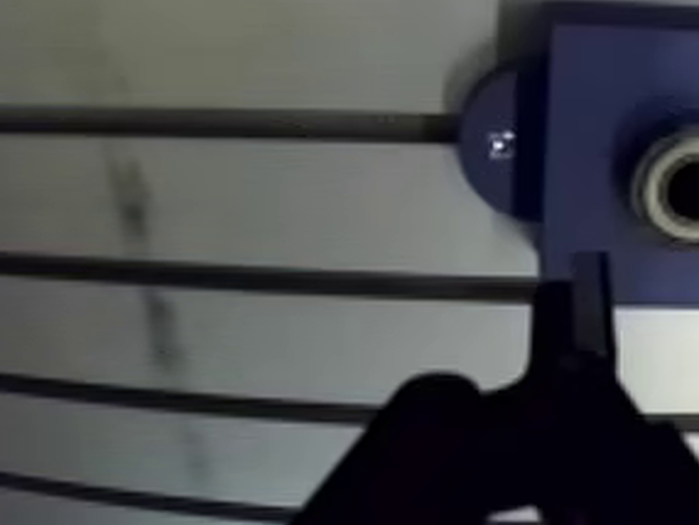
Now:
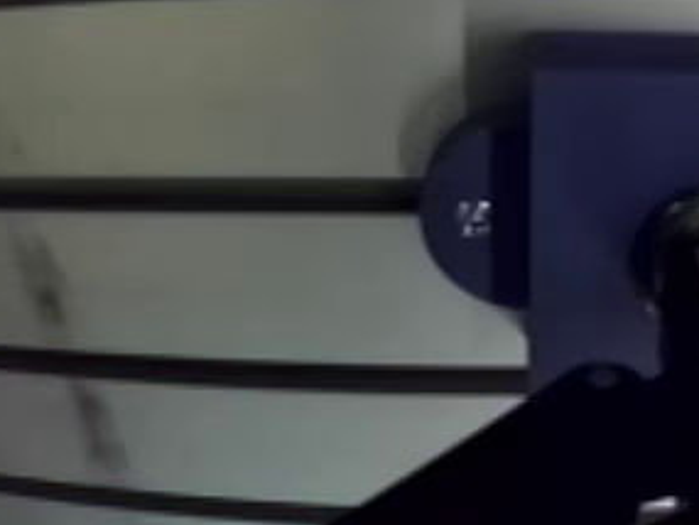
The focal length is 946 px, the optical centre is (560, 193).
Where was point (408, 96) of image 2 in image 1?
[451, 49]
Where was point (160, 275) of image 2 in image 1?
[235, 195]
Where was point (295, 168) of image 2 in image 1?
[357, 104]
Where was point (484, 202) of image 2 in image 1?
[509, 132]
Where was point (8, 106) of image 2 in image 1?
[116, 49]
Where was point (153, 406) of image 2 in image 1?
[216, 312]
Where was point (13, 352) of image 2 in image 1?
[92, 266]
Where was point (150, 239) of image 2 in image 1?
[230, 163]
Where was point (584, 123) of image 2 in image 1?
[592, 67]
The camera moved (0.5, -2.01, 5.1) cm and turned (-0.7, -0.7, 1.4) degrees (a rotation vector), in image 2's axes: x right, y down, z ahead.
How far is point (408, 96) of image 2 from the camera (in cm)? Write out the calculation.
Match in image 1: (451, 49)
Lens distortion: small
Without the rotation = (451, 49) rotated by (0.7, 0.7, -1.4) degrees = (459, 40)
Disparity in y = 40 - 96 = -56 px
Pixels from centre = 40 - 193 = -153 px
Depth = (focal length * move down - pixels from centre * move ahead) / disparity = (946 * (-2.01) - (-153) * 5.1) / (-56) = (-1901.46 - (-780.3)) / (-56) = -1121.16 / (-56) = 20.0 cm
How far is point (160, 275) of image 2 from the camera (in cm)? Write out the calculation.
Match in image 1: (235, 195)
Lens distortion: too large to triangulate
Depth: about 20.8 cm
